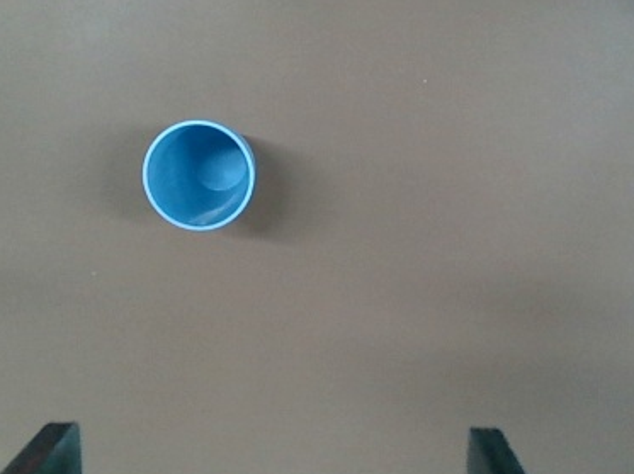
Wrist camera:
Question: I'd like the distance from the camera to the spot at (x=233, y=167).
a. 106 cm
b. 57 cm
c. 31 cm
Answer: b

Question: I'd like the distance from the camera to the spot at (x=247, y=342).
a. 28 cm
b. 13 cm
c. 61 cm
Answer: c

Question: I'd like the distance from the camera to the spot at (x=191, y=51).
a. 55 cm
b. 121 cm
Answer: a

